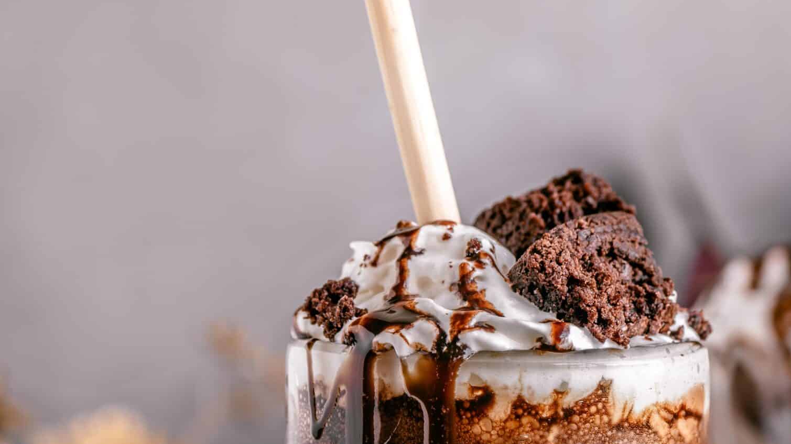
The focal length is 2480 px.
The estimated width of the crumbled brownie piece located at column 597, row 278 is 0.031 m.
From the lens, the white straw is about 0.496 m away.
